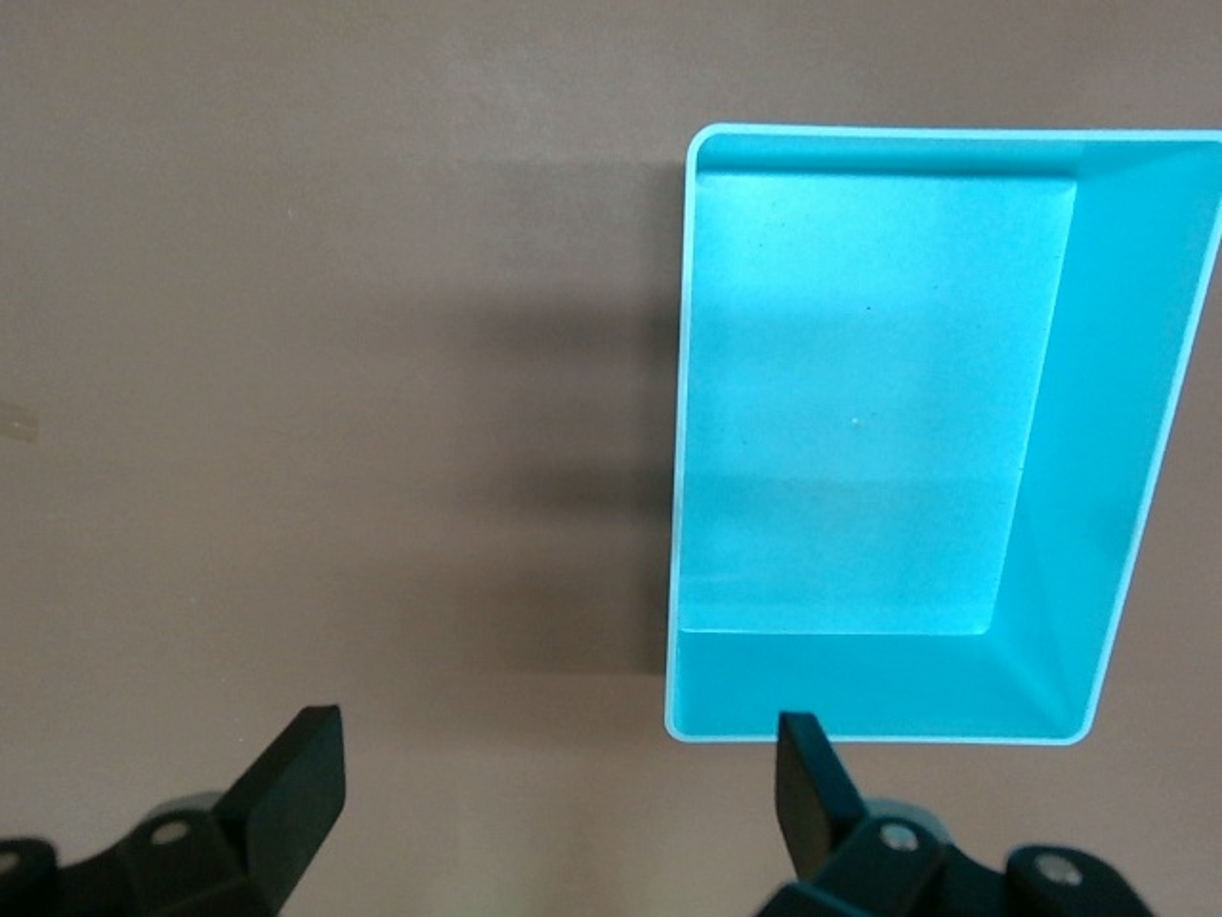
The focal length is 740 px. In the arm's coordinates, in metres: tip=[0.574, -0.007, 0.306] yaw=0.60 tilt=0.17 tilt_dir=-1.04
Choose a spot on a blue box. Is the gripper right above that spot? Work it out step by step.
Blue box: pixel (940, 323)
Spot straight below the gripper: (598, 416)
Offset right in the picture ≈ 0.206 m
Offset up in the picture ≈ 0.054 m
Picture right, in the arm's axes = (cos(yaw), sin(yaw)) = (cos(0.60), sin(0.60)) = (0.825, 0.565)
Picture up, in the arm's axes = (-sin(yaw), cos(yaw)) = (-0.565, 0.825)
Move = offset right × picture right + offset up × picture up = 0.206 × (0.825, 0.565) + 0.054 × (-0.565, 0.825) = (0.139, 0.161) m
New position = tip + move = (0.574, -0.007) + (0.139, 0.161) = (0.713, 0.154) m
Length of the move = √(0.139² + 0.161²) = 0.213 m
Lined up (within 0.02 m)? 0.213 ≥ 0.02, so no
